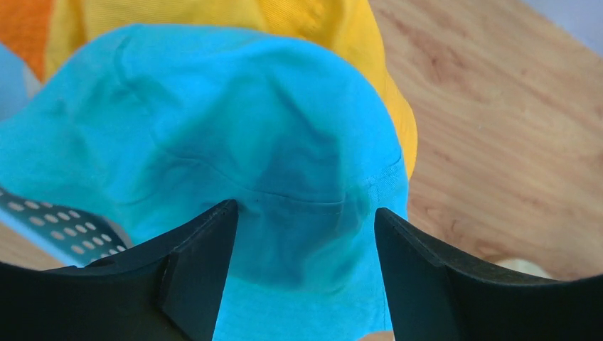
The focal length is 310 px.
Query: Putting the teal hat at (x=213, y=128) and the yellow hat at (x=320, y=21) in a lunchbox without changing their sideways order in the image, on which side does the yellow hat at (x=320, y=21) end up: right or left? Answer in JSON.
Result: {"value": "right"}
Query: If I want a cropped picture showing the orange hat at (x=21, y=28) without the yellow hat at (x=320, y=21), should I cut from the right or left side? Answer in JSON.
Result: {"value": "right"}
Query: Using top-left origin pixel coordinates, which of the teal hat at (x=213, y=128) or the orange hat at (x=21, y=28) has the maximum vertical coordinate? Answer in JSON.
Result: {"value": "the teal hat"}
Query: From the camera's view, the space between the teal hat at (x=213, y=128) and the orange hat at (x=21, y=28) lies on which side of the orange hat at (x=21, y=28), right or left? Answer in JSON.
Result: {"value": "right"}
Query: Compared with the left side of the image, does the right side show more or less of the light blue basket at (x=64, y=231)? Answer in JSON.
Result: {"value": "less"}
